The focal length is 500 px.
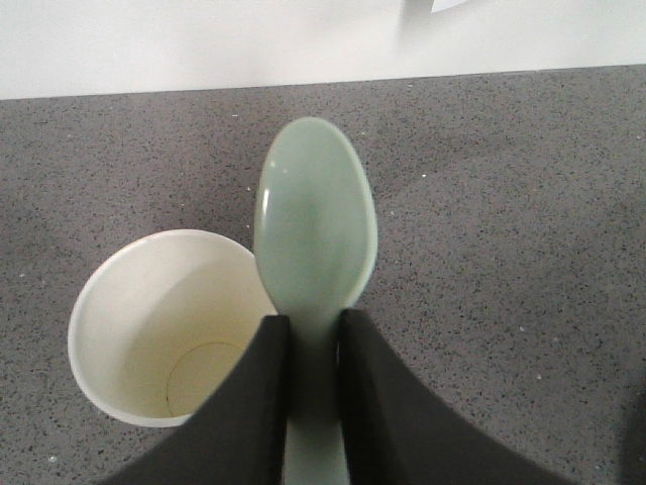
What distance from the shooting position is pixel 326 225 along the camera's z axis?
0.127 metres

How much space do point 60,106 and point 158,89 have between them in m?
0.089

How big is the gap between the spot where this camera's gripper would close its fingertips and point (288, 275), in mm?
18

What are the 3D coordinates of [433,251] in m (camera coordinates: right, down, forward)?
(0.096, 0.023, 0.390)

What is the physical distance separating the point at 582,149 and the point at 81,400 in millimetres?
451

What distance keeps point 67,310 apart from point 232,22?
0.265m

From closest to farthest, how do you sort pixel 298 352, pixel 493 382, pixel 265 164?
pixel 298 352
pixel 265 164
pixel 493 382

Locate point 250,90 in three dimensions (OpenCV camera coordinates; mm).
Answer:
(-58, -126, 477)

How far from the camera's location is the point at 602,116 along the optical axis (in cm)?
47.2

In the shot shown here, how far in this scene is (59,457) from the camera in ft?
0.993

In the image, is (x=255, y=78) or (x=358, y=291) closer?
(x=358, y=291)

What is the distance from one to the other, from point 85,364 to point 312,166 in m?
0.139

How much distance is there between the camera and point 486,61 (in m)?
0.492

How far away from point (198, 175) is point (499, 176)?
25.7 centimetres

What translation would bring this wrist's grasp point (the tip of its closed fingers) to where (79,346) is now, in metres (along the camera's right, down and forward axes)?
(-0.095, 0.021, 0.085)

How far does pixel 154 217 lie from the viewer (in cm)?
39.5

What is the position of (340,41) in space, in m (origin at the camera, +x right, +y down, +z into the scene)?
(0.027, -0.163, 0.452)

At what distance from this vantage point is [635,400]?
331mm

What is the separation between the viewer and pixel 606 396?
33.3 centimetres

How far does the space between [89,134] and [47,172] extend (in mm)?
48

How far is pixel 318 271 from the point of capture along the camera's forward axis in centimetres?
12.0

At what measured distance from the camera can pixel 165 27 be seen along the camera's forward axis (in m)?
0.421

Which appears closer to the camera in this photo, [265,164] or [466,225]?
[265,164]

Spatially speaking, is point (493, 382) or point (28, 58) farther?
point (28, 58)

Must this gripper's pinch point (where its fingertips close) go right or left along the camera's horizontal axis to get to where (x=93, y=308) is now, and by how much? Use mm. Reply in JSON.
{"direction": "left", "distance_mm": 93}

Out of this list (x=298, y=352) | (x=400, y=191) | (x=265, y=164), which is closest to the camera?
(x=298, y=352)

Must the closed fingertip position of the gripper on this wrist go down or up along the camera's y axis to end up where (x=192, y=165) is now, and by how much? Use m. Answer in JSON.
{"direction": "up", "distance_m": 0.078}
